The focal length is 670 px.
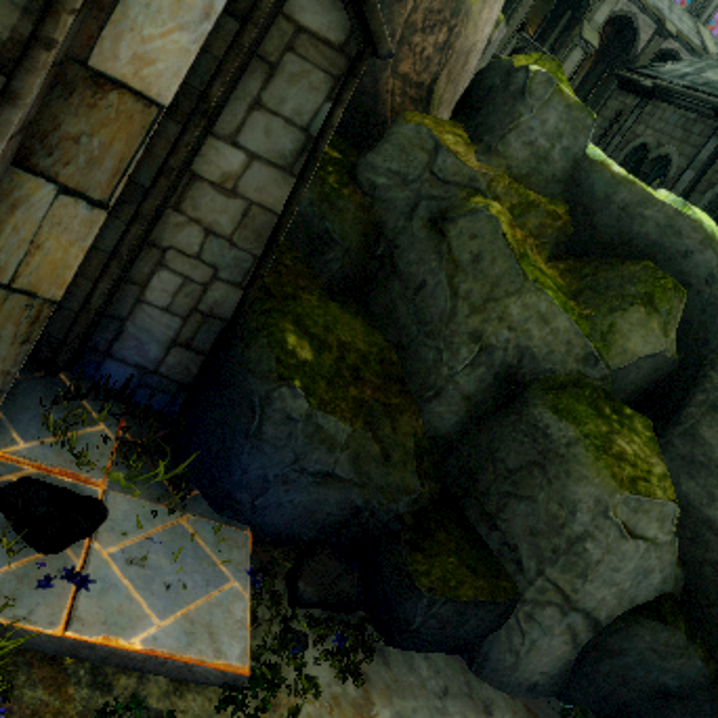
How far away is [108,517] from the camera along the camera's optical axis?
16.6ft

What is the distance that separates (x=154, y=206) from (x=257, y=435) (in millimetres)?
1913

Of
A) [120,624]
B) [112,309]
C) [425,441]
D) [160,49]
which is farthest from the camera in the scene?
[425,441]

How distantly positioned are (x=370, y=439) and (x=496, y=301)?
1.62 metres

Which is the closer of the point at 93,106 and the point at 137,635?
the point at 93,106

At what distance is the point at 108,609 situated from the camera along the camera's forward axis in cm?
454

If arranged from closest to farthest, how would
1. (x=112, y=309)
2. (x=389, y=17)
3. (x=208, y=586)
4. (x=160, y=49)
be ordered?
(x=160, y=49) < (x=208, y=586) < (x=112, y=309) < (x=389, y=17)

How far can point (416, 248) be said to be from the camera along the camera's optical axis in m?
6.76

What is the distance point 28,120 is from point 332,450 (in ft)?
11.0

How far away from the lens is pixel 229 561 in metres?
5.28

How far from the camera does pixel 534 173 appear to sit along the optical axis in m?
6.82

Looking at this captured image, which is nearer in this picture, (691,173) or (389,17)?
(389,17)

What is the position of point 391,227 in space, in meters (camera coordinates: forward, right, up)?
(7.09, 0.36, 1.43)

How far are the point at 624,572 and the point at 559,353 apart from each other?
1804mm

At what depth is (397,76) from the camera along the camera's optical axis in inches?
302

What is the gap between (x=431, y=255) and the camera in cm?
655

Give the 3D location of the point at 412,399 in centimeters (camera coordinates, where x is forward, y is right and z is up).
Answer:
(612, 50, -33)

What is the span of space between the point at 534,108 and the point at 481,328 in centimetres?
263

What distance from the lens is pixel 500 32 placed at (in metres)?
10.5

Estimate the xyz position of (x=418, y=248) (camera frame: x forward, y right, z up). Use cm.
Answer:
(674, 62, 114)

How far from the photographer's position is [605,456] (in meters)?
5.43

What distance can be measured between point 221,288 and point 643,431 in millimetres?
3858

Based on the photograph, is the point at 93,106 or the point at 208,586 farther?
the point at 208,586
